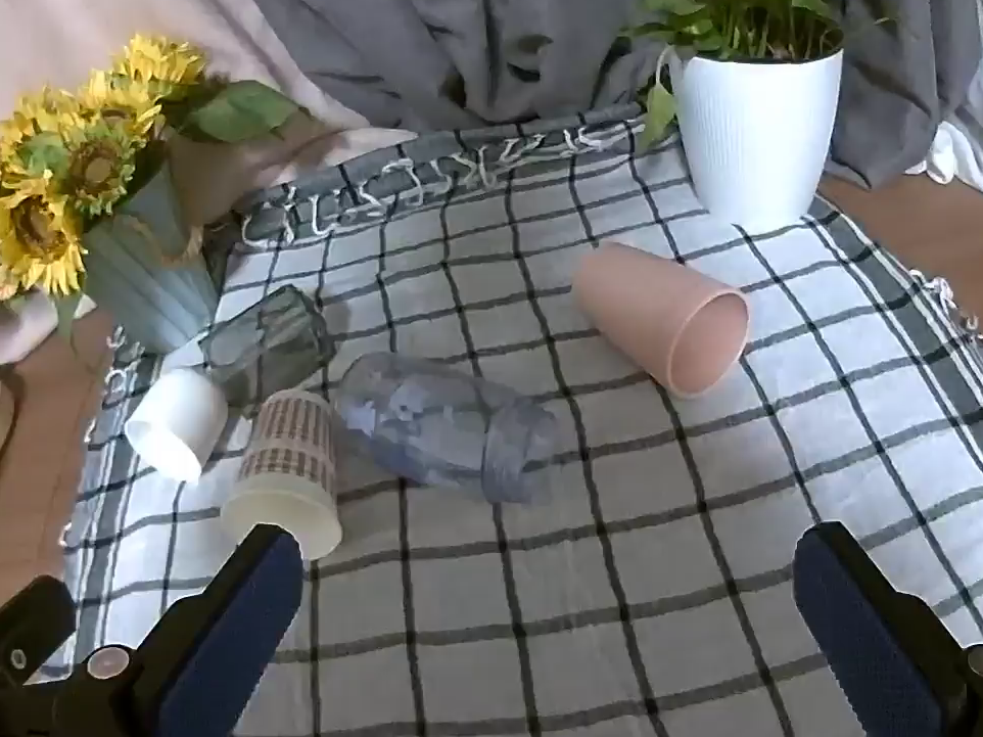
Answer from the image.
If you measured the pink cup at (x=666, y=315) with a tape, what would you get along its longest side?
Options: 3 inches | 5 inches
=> 5 inches
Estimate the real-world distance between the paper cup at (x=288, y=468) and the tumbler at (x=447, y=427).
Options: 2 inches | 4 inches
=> 4 inches
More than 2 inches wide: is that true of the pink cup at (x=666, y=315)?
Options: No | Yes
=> Yes
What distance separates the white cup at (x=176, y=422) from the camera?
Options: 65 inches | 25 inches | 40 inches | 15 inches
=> 15 inches
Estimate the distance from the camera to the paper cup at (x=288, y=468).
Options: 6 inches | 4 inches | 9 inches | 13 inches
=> 13 inches
